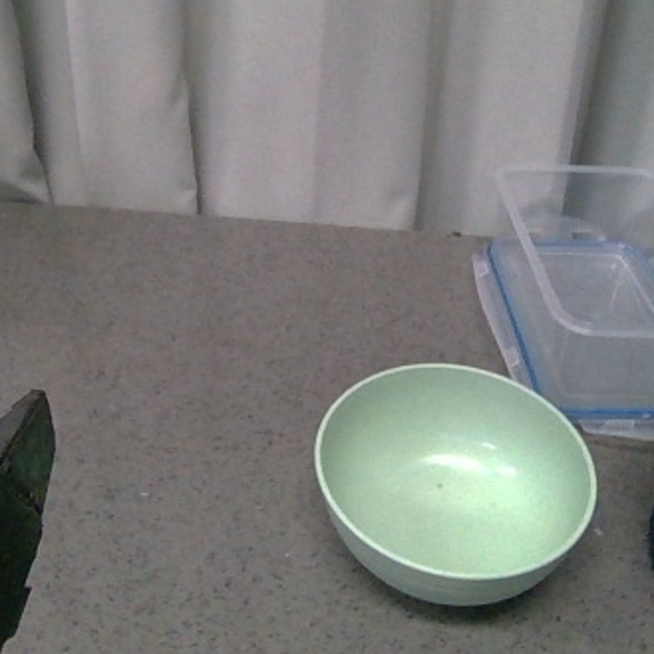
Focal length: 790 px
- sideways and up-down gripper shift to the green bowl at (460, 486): 79 millimeters right, then 266 millimeters down
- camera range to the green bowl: 431 millimeters
